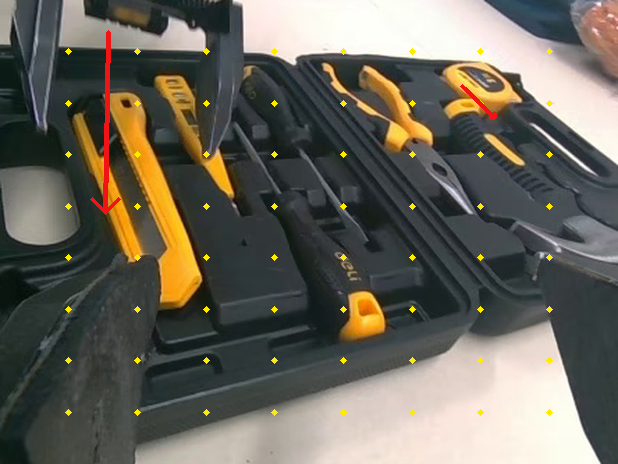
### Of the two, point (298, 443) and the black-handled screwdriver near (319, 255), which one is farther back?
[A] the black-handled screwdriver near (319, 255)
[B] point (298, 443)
A

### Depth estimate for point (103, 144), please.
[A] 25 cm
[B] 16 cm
A

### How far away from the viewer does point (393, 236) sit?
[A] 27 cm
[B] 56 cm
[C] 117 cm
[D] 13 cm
A

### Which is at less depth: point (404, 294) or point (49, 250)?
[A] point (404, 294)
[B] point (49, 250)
B

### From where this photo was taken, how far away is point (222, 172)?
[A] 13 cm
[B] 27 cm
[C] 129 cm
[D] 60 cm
B

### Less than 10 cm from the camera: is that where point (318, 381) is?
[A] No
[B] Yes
A

